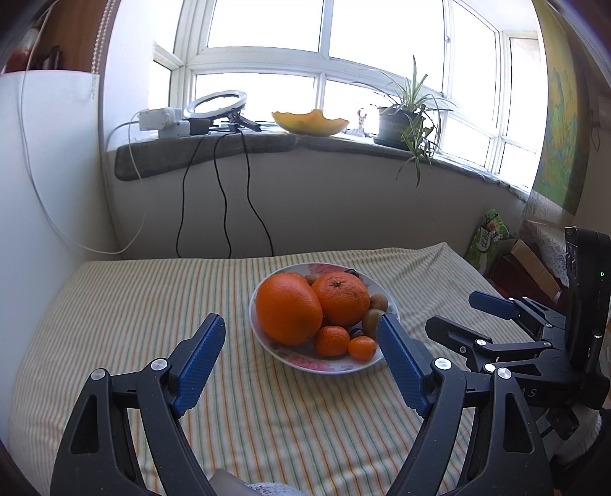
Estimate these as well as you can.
Q1. distance from camera to the point at (x=246, y=306)?
A1. around 30 cm

Q2. Point to a potted plant. It may not be in the frame, in which case answer "null".
A2. (x=405, y=118)

Q3. Locate a small mandarin with one point. It may not be in the frame, in which case answer "null".
A3. (x=332, y=341)

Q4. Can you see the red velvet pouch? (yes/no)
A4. no

Q5. Any yellow bowl in view? (yes/no)
A5. yes

Q6. Measure the point at (x=314, y=356) to the flowered white plate at (x=337, y=366), straight line. It may not be in the frame, in which case answer "null".
A6. around 3 cm

Q7. Which is farther from the spot the photo was taken from, the point at (x=306, y=94) or the point at (x=189, y=392)?
A7. the point at (x=306, y=94)

